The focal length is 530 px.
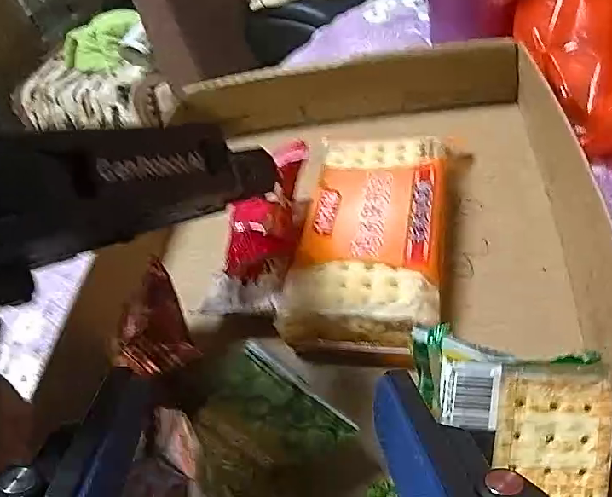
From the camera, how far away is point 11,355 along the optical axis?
0.243 m

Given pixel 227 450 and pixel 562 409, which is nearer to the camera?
pixel 562 409

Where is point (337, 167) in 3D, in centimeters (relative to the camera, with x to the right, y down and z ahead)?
(1.4, -3.6, 23.1)

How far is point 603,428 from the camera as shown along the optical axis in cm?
10.4

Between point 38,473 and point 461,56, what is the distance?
0.262 metres

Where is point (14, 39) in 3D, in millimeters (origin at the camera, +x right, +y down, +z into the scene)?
(-1709, -1250, 2579)

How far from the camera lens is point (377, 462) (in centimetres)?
15.9

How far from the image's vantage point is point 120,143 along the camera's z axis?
0.299 ft

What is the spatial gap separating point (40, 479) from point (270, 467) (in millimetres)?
89

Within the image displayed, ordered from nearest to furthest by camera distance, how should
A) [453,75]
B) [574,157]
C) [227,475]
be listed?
[227,475] → [574,157] → [453,75]

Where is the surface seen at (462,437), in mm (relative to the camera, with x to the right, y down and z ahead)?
(30, 36, 92)

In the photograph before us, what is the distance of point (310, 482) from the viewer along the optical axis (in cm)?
16.1

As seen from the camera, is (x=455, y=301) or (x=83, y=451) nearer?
(x=83, y=451)

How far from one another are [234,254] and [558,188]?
0.448 feet

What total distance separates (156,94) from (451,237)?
4.771 ft

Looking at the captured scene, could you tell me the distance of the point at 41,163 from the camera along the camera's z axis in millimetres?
78

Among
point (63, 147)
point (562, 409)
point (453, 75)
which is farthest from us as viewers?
point (453, 75)

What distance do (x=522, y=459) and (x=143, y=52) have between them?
1.528 m

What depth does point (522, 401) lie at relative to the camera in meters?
0.112

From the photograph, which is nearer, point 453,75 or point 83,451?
point 83,451

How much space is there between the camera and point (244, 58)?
1349 millimetres

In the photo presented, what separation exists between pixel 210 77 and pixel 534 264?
4.117 feet

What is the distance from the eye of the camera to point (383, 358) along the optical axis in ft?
0.587
